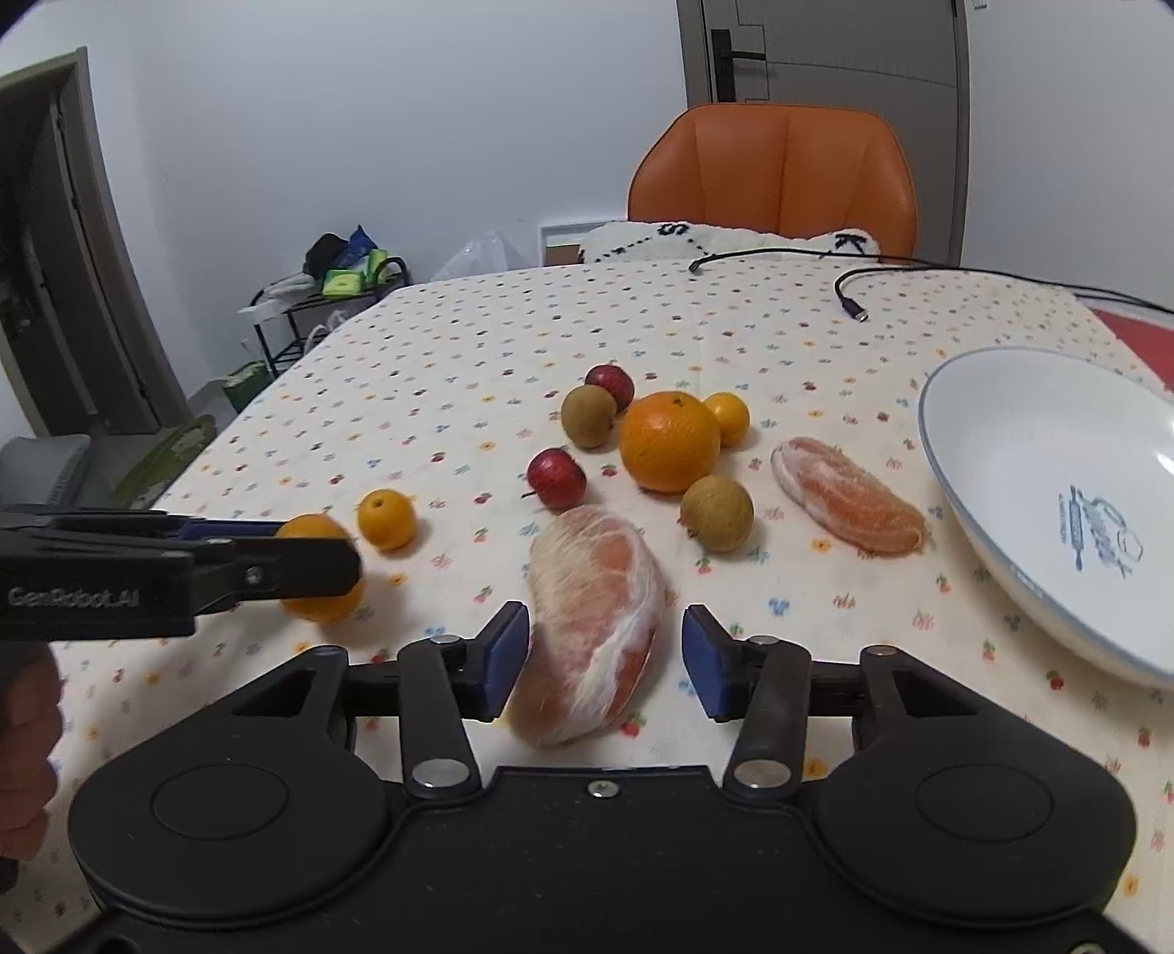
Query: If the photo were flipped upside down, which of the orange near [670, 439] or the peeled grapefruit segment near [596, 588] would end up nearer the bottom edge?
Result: the orange
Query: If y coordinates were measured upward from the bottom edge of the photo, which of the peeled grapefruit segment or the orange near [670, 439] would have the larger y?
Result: the orange
